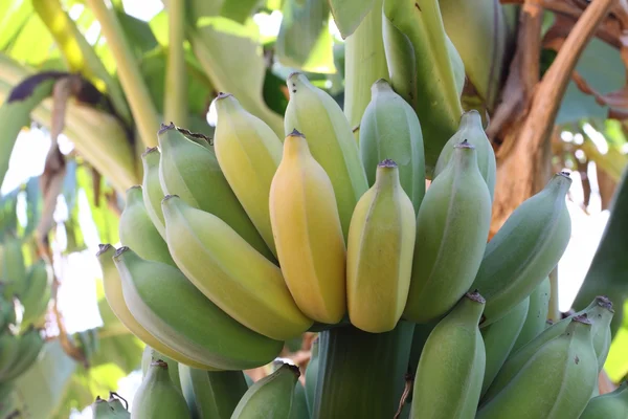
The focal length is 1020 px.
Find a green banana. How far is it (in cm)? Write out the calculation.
Position in the image: (449, 238)
Edge pixels: (428, 322), (472, 146)
Apparent size = √((472 − 428)² + (322 − 146)²) = 181 px
Physical size ≈ 10.0 cm
Depth = focal length × physical size ÷ apparent size = 1020 × 10.0 ÷ 181 = 56.4 cm
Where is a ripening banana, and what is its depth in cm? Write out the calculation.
Position in the image: (309, 233)
Edge pixels: (292, 132), (328, 323)
Apparent size = √((328 − 292)² + (323 − 132)²) = 194 px
Physical size ≈ 10.5 cm
Depth = focal length × physical size ÷ apparent size = 1020 × 10.5 ÷ 194 = 55.2 cm
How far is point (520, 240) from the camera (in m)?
0.60
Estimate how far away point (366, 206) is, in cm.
54.7
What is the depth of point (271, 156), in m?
0.60
